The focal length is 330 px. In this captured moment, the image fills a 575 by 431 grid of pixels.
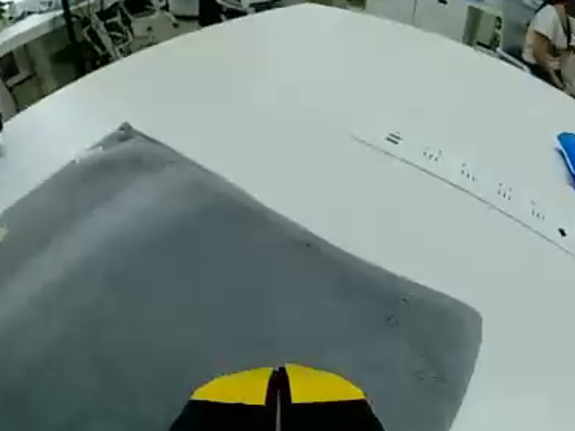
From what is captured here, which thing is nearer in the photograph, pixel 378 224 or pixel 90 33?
pixel 378 224

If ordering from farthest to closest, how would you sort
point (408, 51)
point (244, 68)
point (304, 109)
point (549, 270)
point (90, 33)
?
point (90, 33)
point (408, 51)
point (244, 68)
point (304, 109)
point (549, 270)

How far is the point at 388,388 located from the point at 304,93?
0.329 metres

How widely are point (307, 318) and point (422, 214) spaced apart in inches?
5.06

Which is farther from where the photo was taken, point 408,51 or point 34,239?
point 408,51

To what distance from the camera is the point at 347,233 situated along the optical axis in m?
0.230

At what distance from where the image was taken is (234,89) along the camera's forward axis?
383 mm

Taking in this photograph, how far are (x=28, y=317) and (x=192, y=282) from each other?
124mm

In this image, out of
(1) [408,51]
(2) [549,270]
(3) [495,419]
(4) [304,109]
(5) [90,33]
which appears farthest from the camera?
(5) [90,33]

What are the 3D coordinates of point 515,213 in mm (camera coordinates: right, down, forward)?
(212, -3, 252)

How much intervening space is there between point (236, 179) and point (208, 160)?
3.7cm

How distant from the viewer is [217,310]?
0.183 meters

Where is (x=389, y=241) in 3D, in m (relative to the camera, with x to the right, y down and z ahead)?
(0.073, 0.018, 0.226)

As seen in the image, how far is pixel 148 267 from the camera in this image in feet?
0.661

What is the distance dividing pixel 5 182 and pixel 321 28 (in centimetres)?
62.4

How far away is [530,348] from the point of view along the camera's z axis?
16.5cm

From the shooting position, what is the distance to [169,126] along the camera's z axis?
1.058ft

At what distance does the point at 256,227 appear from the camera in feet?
0.752

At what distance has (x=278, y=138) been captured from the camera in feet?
1.009

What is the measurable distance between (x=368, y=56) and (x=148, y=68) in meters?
0.358

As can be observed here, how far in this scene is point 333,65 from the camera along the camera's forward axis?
45.0 cm

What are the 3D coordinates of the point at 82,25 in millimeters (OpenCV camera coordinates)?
(-1223, -1175, 1466)

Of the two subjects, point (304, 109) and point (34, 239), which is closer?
point (34, 239)
